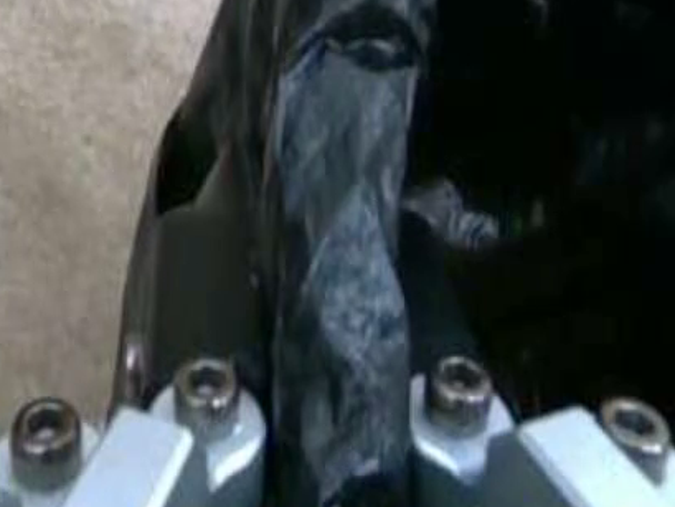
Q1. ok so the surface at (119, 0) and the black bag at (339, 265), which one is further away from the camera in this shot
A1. the surface at (119, 0)

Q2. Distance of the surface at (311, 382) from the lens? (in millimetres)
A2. approximately 87mm

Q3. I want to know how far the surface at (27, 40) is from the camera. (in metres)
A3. approximately 0.433m

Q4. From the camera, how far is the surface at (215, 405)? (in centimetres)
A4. approximately 8.6cm

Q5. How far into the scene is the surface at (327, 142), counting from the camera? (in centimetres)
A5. approximately 9.7cm

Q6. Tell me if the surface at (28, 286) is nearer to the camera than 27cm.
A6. no

